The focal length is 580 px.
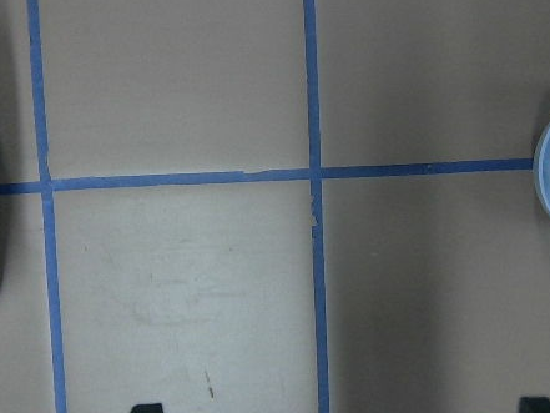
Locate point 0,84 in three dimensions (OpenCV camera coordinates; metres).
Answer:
(-0.238, -0.106, 0.515)

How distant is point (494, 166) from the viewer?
19.96 inches

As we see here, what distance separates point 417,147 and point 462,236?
0.090 m

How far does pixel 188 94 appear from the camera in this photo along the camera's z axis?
509mm

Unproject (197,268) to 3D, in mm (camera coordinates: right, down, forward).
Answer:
(-69, 56, 529)

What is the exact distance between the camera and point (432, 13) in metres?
0.490

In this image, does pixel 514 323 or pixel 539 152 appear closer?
pixel 539 152

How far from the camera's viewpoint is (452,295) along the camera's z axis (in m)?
0.524

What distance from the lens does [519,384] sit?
0.533 meters

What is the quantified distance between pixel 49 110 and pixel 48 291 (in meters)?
0.163

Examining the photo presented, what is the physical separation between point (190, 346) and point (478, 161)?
30.8 cm

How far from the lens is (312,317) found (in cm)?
53.1

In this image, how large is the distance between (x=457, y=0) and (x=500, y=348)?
31.3cm

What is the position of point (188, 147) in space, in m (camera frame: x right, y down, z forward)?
(-0.075, -0.052, 0.516)

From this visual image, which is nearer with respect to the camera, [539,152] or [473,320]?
[539,152]

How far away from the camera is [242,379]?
540 mm

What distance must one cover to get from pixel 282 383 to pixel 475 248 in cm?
21.5

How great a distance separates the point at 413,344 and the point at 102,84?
36.2 cm

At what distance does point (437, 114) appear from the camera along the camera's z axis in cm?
50.2

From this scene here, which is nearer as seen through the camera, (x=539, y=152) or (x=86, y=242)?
(x=539, y=152)

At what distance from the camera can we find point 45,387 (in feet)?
1.815
